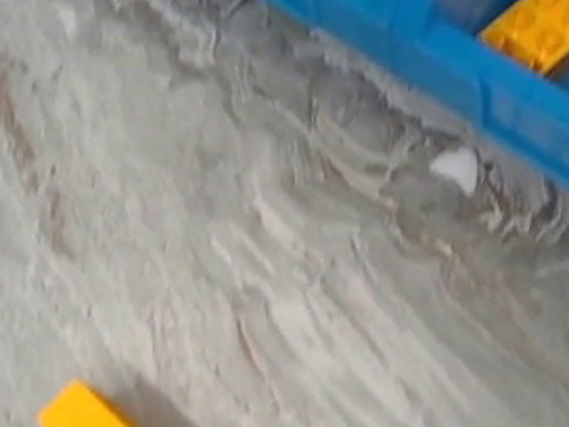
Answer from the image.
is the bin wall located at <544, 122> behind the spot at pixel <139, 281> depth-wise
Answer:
no
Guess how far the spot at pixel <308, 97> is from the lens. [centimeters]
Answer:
36.2 cm
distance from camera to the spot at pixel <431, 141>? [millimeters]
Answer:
342 mm
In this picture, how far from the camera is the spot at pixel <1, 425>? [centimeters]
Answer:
32.0 cm
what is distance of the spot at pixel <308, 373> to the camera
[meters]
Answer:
0.308 m
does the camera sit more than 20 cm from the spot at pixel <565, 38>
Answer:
yes
